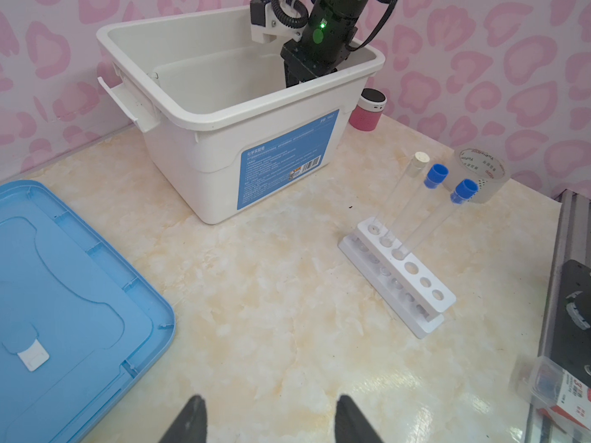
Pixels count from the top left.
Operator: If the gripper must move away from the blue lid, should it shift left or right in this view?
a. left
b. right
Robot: b.
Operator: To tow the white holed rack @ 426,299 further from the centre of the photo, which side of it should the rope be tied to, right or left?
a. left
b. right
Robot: b.
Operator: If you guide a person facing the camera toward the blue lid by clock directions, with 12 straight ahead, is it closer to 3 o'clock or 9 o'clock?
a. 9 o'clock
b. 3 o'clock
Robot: b.
